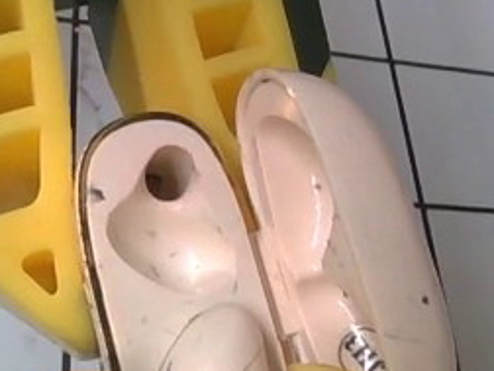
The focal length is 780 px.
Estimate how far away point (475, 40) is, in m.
0.522
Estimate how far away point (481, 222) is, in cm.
44.7
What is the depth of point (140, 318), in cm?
9.8
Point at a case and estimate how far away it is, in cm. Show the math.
Location: (216, 285)
Edge pixels: (103, 349), (420, 233)
Size in pixels = √((420 − 103)² + (349 − 233)²) = 338 px
Real size ≈ 4.2 cm
Depth = focal length × real size ÷ size in pixels = 780 × 4.2 ÷ 338 = 9.7 cm
